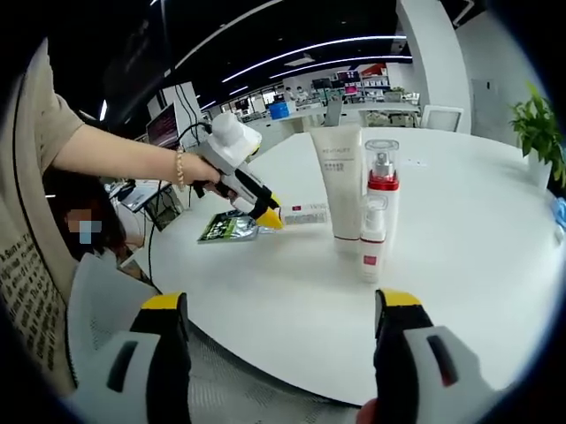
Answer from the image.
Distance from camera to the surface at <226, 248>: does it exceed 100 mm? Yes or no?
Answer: Yes.
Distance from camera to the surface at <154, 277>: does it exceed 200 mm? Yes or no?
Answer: Yes.
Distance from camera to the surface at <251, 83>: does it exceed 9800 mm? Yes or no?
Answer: No.
